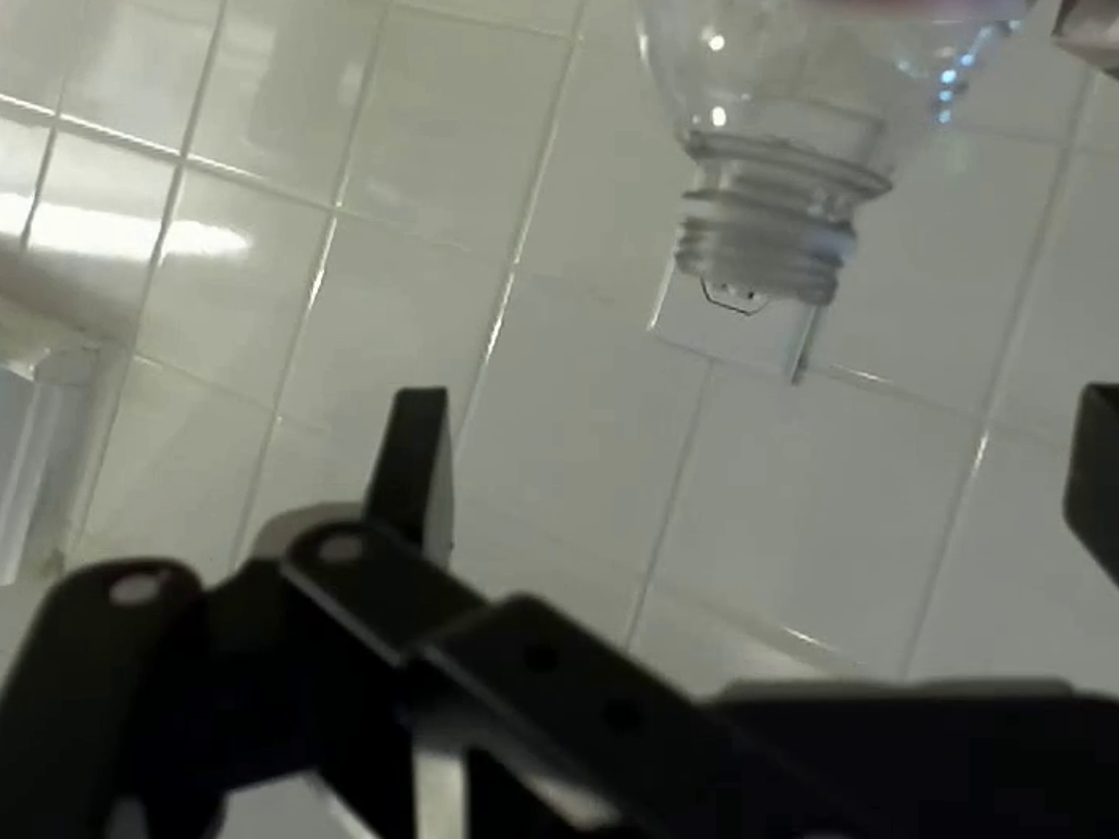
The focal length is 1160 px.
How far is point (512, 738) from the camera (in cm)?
8.5
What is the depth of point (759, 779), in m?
0.075
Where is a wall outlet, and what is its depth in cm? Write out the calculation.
Pixel: (732, 323)
Edge pixels: (660, 301), (807, 345)
Apparent size = sqrt((807 - 660)**2 + (345 - 301)**2) = 153 px
Physical size ~ 6.5 cm
Depth = focal length * physical size / apparent size = 1160 * 6.5 / 153 = 49.3 cm
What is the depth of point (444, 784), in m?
0.097
